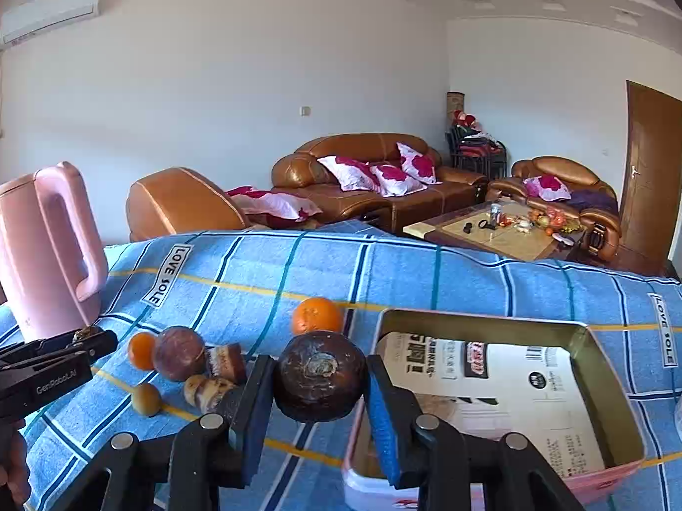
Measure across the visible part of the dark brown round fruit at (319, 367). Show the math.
Real size ~ 3.5 cm
Edges: (319, 330), (319, 421)
Apparent size = 421 - 330 = 91 px
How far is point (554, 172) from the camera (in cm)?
250.9
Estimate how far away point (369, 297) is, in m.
0.297
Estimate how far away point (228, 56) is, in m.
1.833
